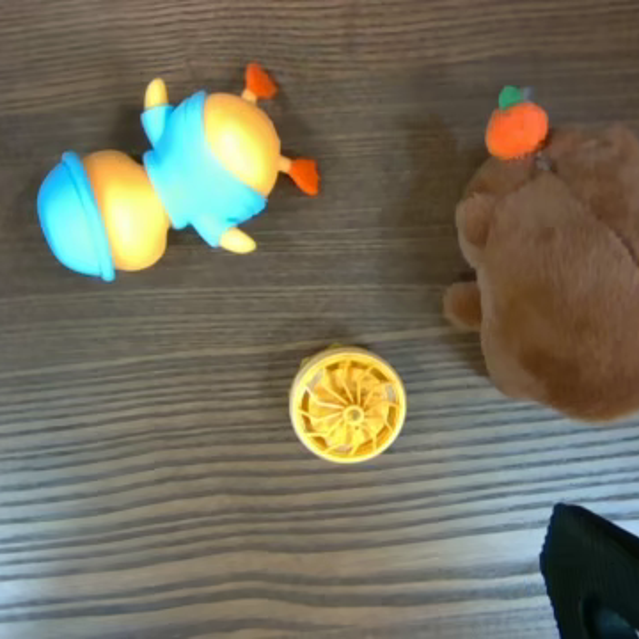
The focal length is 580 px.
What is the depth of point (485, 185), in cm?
22.9
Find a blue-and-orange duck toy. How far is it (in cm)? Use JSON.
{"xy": [199, 185], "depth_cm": 22.5}
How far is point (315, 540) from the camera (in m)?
0.283
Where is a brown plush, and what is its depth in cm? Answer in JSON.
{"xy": [597, 304], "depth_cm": 18.8}
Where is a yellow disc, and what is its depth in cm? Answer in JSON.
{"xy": [348, 393], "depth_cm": 25.1}
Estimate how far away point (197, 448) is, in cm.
27.8
